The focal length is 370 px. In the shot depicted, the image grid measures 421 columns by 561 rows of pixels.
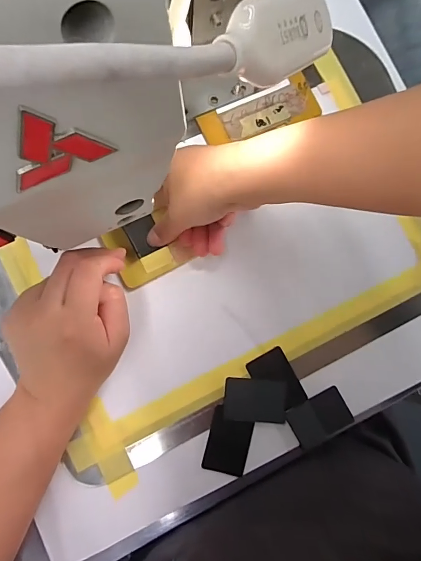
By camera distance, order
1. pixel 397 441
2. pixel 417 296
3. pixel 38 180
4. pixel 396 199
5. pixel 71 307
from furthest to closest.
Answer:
pixel 397 441 → pixel 417 296 → pixel 71 307 → pixel 396 199 → pixel 38 180

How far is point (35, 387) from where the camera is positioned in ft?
0.845

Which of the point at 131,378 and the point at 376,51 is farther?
the point at 376,51

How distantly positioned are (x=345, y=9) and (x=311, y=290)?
11.62 inches

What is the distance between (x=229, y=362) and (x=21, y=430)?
0.540 feet

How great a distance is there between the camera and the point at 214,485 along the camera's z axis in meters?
0.312

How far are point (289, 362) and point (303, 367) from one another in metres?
0.013

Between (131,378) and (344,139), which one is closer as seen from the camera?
(344,139)

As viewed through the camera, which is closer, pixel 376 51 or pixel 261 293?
pixel 261 293

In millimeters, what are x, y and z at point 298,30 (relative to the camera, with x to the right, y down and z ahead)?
(36, -102, 153)

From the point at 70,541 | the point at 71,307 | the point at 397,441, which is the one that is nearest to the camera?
the point at 71,307

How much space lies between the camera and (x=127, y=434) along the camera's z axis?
1.008 feet

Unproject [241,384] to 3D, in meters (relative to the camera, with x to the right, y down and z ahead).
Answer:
(0.026, 0.089, 0.320)

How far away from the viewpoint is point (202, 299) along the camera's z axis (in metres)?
0.331

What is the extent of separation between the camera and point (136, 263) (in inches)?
12.60

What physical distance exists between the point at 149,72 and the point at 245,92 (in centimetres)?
28.5

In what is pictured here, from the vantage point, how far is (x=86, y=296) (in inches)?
9.32

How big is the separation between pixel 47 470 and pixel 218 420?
13.4cm

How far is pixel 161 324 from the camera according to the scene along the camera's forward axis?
0.324 metres

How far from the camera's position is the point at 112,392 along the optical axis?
1.019 ft

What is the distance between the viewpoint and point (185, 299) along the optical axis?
0.329 metres

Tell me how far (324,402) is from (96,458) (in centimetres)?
19.5

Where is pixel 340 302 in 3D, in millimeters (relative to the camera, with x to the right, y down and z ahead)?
(116, 20, 335)
